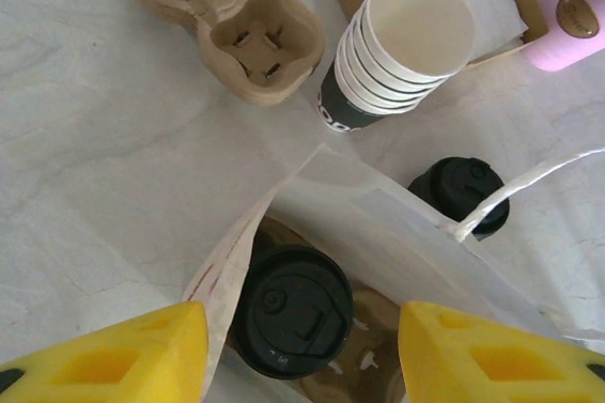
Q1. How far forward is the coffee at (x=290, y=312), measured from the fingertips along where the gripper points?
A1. It's 13.5 centimeters.

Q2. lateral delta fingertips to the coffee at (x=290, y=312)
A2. 0.7 centimeters left or so.

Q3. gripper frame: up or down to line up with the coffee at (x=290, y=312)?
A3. Go down.

